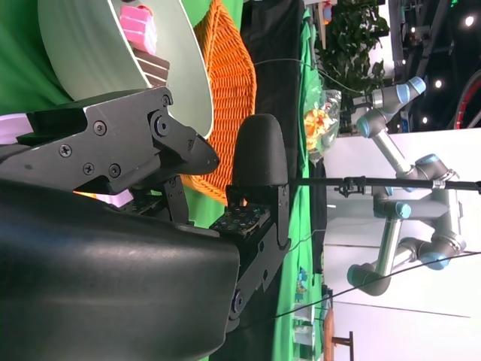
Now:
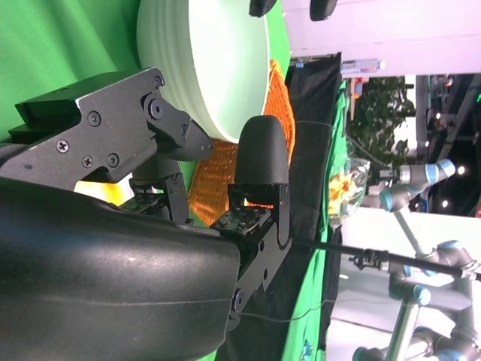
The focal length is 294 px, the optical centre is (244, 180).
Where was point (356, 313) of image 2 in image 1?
[347, 237]
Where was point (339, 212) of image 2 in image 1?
[319, 146]
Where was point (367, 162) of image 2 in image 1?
[338, 93]
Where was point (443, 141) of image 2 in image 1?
[420, 56]
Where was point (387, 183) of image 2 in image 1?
[364, 109]
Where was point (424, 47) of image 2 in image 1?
out of view
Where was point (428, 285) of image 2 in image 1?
[408, 200]
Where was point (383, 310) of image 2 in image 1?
[371, 229]
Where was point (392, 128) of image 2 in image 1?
[367, 51]
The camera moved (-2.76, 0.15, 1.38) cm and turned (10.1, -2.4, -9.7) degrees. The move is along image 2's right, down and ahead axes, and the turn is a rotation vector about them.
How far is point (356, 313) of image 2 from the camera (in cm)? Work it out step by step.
In image 1: (347, 237)
Lens distortion: small
With the camera's turn undone = (347, 237) rotated by (-10.1, 2.4, 9.7) degrees = (351, 314)
Shift in x = 351 - 356 = -5 px, too small to triangulate
Depth by eye ≈ 168.0 cm
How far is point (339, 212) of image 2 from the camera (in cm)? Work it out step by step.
In image 1: (319, 146)
Lens distortion: small
With the camera's turn undone = (319, 146) rotated by (-10.1, 2.4, 9.7) degrees = (332, 212)
Shift in x = 332 - 339 = -7 px, too small to triangulate
Depth by eye ≈ 106.0 cm
